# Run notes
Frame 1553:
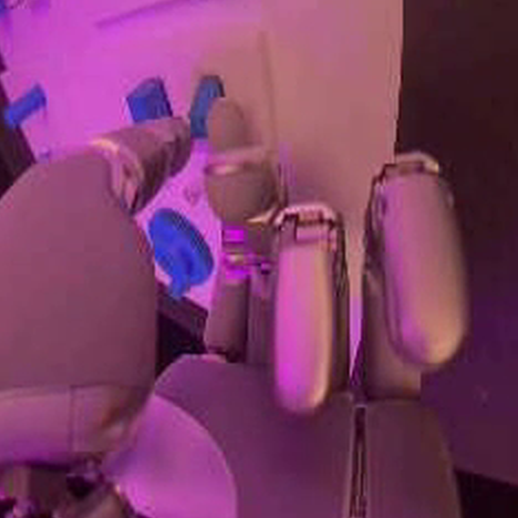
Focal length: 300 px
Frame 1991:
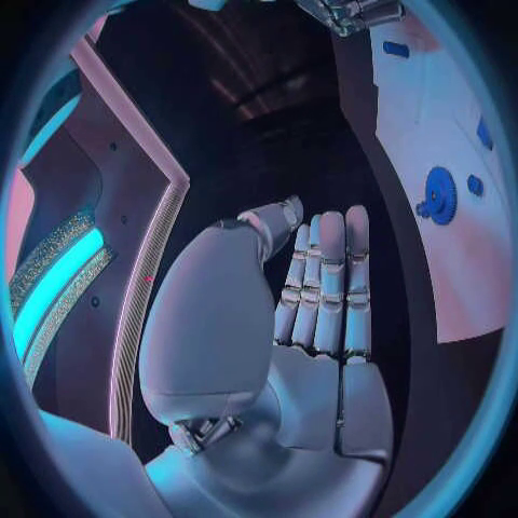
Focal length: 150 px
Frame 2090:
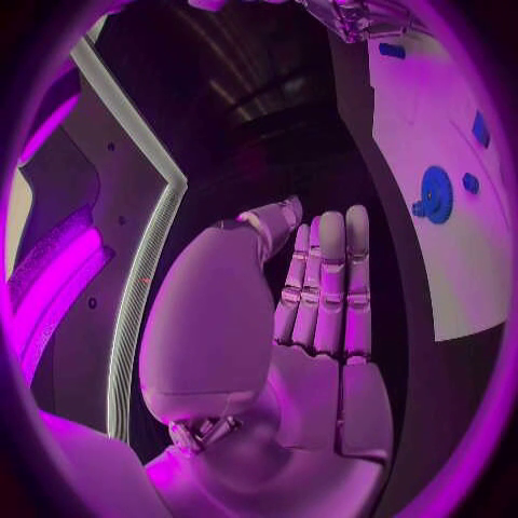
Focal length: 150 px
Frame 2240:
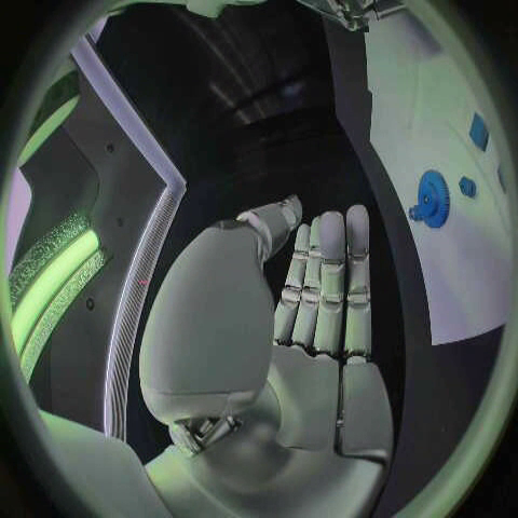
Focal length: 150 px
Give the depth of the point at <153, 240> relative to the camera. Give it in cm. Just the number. 147.9
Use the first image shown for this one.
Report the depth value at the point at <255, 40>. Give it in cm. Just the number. 10.5
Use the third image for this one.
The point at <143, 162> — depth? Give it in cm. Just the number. 129.6
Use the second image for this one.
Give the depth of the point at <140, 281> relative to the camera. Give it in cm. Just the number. 132.9
